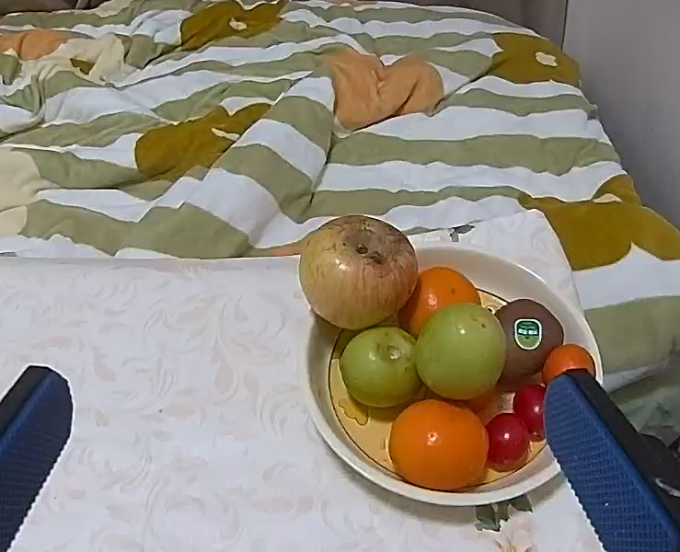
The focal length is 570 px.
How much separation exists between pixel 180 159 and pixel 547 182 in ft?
1.787

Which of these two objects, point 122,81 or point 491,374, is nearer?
point 491,374

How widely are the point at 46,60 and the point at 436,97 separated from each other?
76.3cm

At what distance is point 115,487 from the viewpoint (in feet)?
1.051

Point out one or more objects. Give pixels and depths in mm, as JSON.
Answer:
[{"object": "striped quilt", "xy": [165, 139], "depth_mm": 805}, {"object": "large russet apple", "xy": [358, 272], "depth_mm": 328}, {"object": "table", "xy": [208, 508], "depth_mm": 317}, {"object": "kiwi", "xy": [527, 328], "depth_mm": 351}]

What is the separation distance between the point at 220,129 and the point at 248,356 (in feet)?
1.750

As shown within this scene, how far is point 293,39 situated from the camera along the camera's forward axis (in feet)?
3.519

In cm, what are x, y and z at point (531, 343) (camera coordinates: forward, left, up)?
(34.7, -12.2, -4.5)

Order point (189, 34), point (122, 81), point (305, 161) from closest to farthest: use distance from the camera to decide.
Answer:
point (305, 161) < point (122, 81) < point (189, 34)

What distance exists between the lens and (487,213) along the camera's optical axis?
0.684 meters

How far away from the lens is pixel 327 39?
3.434 ft

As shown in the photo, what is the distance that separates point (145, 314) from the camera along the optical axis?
413 mm

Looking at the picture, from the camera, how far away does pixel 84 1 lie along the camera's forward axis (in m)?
1.207

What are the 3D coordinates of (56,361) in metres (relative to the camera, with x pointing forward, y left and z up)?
(0.379, 0.208, -0.067)

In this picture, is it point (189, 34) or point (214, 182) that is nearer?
point (214, 182)

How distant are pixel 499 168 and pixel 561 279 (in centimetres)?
43.4

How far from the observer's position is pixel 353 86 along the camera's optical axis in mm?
905

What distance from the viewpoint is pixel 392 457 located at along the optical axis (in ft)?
1.018
